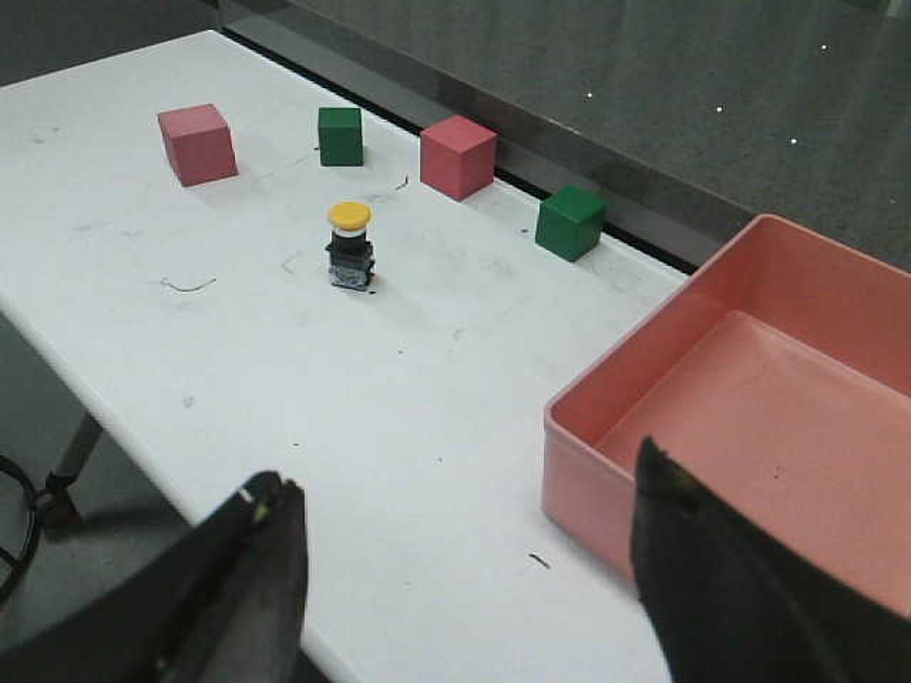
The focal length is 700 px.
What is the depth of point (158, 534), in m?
1.28
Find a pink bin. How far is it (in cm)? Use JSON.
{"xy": [766, 376], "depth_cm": 58.8}
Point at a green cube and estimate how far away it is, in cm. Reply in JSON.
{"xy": [571, 214], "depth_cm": 67.3}
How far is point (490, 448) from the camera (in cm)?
52.7
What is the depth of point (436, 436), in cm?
53.4
